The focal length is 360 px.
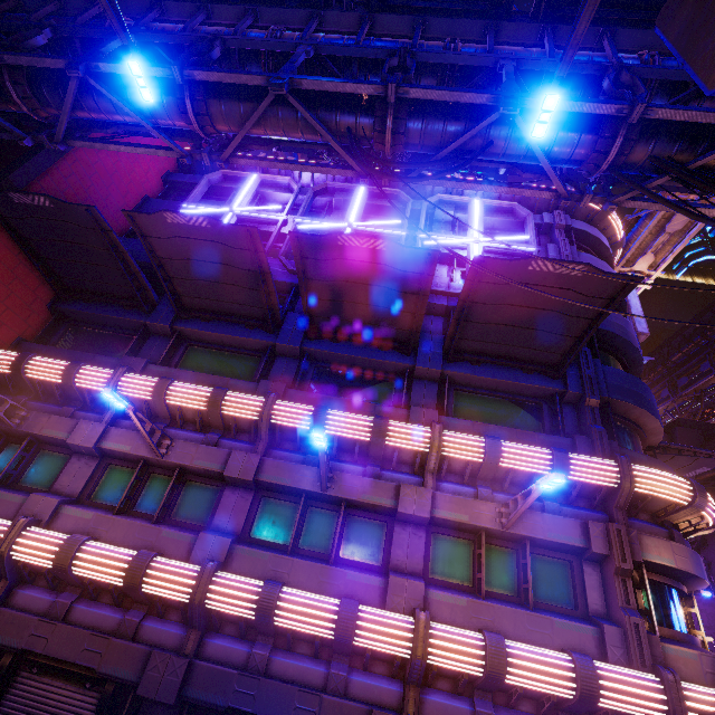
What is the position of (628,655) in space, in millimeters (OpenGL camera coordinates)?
(6027, -6623, -7953)

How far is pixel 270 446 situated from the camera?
11227 mm

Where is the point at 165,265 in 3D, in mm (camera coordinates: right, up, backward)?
(-6398, 3078, -11938)

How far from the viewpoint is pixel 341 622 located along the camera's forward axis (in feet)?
25.9

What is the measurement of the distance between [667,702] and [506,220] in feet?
54.5

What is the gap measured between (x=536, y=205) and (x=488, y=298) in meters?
10.4

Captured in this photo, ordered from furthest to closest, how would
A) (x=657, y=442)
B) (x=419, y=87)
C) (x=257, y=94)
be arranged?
1. (x=657, y=442)
2. (x=257, y=94)
3. (x=419, y=87)

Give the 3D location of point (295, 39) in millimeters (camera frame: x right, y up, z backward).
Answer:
(-1738, 8911, -10023)

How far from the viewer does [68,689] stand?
820 centimetres

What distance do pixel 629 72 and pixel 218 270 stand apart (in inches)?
474

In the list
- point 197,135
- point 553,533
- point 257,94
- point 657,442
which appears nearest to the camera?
point 257,94

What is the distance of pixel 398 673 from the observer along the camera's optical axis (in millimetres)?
8258

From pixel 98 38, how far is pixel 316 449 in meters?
13.9

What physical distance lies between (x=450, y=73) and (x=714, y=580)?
43520 mm

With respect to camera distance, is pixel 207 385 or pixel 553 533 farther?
pixel 207 385

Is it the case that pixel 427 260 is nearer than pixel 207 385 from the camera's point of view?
Yes

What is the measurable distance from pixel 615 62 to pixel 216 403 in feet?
44.2

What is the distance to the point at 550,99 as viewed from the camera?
21.0 feet

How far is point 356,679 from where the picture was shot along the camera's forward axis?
807 cm

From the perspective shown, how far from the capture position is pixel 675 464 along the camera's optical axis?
16.5 metres

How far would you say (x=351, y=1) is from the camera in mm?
10234

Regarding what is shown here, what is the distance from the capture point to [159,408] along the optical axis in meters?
11.4
